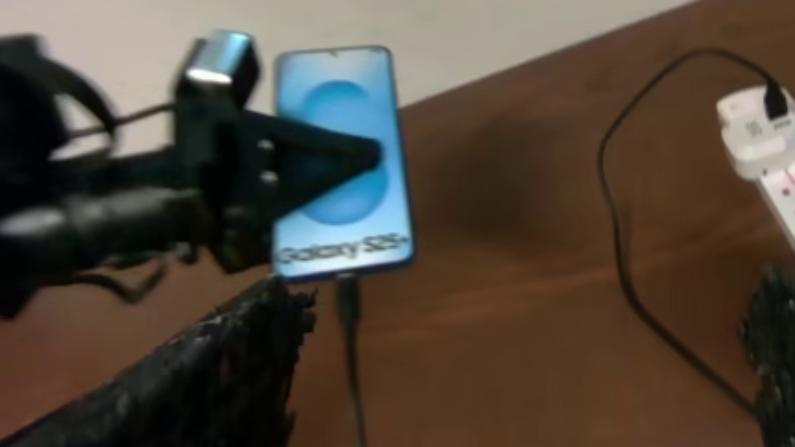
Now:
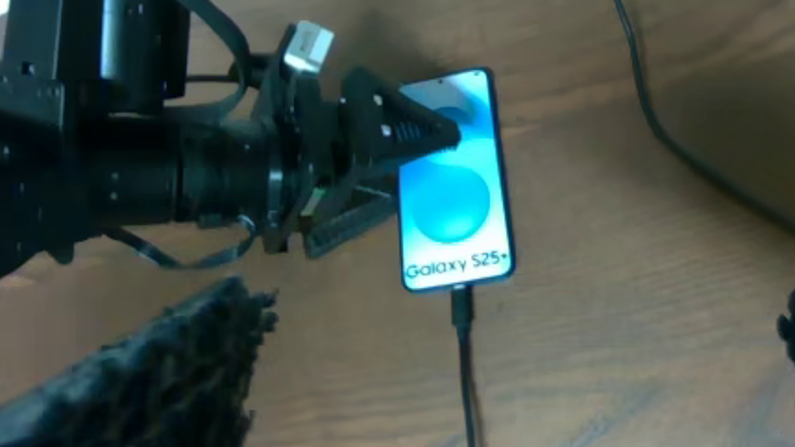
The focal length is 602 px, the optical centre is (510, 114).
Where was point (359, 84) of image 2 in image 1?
moved
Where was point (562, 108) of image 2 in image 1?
[567, 286]
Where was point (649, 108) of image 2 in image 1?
[637, 288]
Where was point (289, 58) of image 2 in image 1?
moved
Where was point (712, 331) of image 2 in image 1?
out of view
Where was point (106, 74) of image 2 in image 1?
moved
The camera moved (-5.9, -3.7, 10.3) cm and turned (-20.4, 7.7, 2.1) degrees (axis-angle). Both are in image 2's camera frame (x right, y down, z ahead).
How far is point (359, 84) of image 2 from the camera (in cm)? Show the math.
Same point in image 1: it moved, so can't triangulate
Depth by eye ≈ 34.5 cm
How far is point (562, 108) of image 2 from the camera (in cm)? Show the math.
Same point in image 1: (567, 286)
Lens distortion: small
Without the rotation = (567, 286) rotated by (20.4, -7.7, -2.1) degrees = (487, 66)
Shift in x = 487 - 562 = -75 px
Pixels from centre = 487 - 510 = -23 px
Depth = (focal length × move right - pixels from centre × move ahead) / shift = (602 × (-5.9) - (-23) × 10.3) / (-75) = (-3551.8 - (-236.9)) / (-75) = -3314.9 / (-75) = 44.2 cm
